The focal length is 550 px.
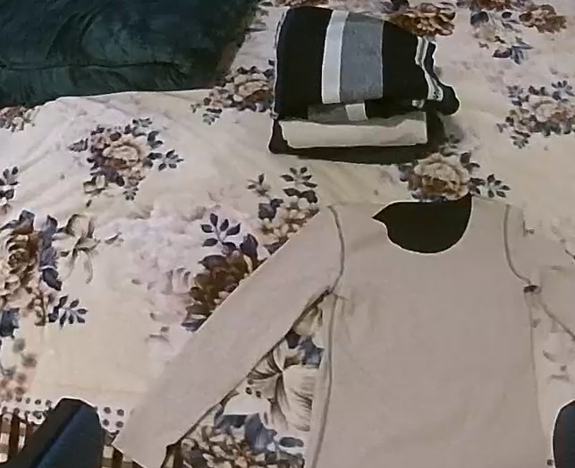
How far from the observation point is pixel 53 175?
3.138ft

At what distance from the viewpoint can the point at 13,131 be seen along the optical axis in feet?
3.426

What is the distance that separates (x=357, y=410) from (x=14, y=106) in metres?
0.954

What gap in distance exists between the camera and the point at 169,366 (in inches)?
29.04

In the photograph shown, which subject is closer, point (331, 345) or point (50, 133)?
point (331, 345)

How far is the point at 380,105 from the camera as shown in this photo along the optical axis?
2.699 ft

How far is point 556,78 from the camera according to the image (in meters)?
0.994

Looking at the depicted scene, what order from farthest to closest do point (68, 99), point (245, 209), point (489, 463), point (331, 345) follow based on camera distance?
point (68, 99), point (245, 209), point (331, 345), point (489, 463)

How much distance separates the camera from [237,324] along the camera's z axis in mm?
768

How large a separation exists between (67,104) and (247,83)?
1.259 feet

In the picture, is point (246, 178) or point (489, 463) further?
point (246, 178)

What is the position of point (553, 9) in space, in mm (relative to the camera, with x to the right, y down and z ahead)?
(634, -544, 1129)

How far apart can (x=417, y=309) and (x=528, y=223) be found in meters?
0.247

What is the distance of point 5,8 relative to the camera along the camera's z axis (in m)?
1.082

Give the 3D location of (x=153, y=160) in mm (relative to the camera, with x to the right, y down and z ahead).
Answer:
(-240, -130, 956)

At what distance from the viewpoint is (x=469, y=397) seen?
2.249 feet

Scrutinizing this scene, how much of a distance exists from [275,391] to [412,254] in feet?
0.950

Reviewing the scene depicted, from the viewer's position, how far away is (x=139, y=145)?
0.980m

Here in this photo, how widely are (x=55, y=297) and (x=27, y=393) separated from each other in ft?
0.526

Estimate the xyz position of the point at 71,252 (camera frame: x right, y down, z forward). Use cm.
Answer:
(-35.8, 3.0, 85.8)

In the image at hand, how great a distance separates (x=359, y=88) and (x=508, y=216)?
315 mm

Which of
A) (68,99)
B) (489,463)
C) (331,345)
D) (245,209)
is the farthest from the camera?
(68,99)
